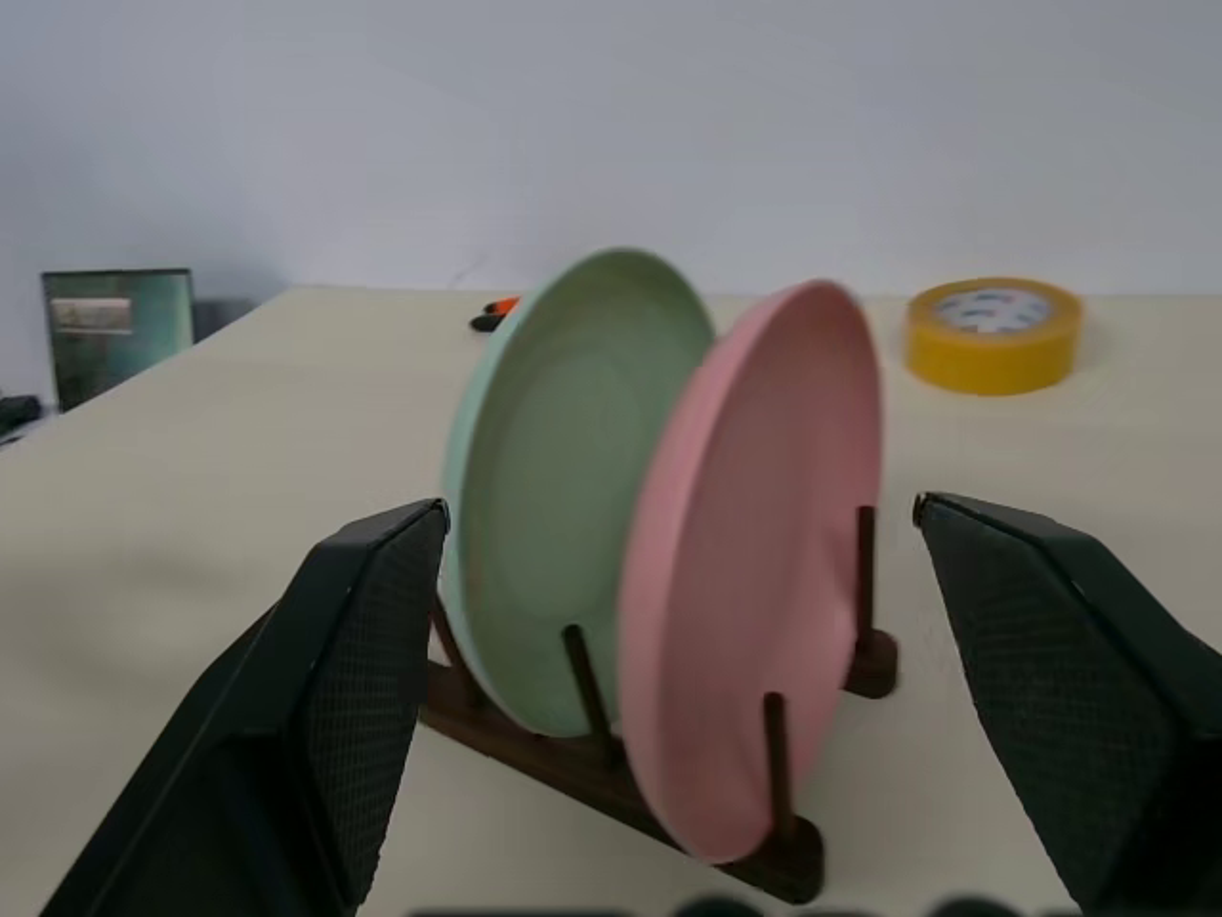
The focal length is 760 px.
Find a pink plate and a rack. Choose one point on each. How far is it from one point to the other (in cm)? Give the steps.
Pink plate: pixel (795, 488), depth: about 30.4 cm
Rack: pixel (587, 768), depth: about 30.5 cm
Difference in the image plane: about 14.1 cm
Depth difference = 30.5 - 30.4 = 0.1 cm
Distance = sqrt(difference in the image plane^2 + depth difference^2) = sqrt(14.1^2 + 0.1^2) = 14.1 cm
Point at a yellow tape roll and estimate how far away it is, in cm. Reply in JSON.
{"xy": [990, 335], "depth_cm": 49.1}
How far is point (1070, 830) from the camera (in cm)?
7.3
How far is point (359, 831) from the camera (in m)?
0.07
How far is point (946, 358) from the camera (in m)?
0.50
